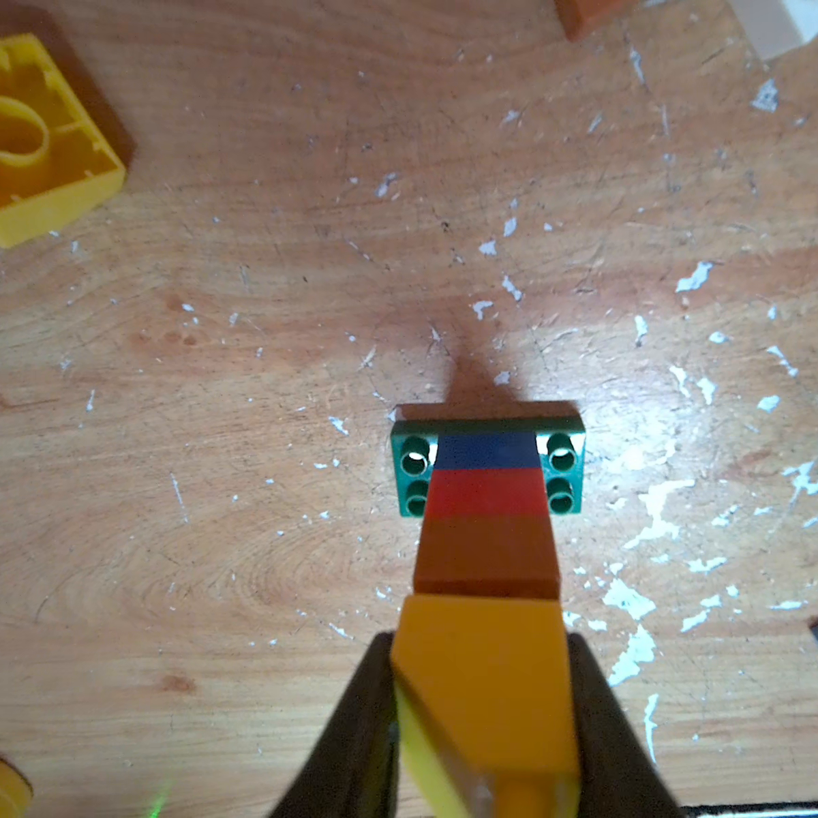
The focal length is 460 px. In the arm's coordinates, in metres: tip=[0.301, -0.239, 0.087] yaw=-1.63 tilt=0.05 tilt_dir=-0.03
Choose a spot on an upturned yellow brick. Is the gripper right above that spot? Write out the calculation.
Upturned yellow brick: at (0, 135)
Where the gripper would land: (473, 655)
Gap right in the image ≈ -0.114 m
Gap up in the image ≈ 0.094 m
Image right, in the arm's axes = (cos(yaw), sin(yaw)) = (cos(-1.63), sin(-1.63)) = (-0.059, -0.998)
Image up, in the arm's axes = (-sin(yaw), cos(yaw)) = (0.998, -0.059)
Move = gap right × image right + gap up × image up = -0.114 × (-0.059, -0.998) + 0.094 × (0.998, -0.059) = (0.101, 0.108) m
Goal = tip + move = (0.301, -0.239) + (0.101, 0.108) = (0.402, -0.131) m
Length of the move = √(0.101² + 0.108²) = 0.148 m
Lined up (within 0.02 m)? 0.148 ≥ 0.02, so no
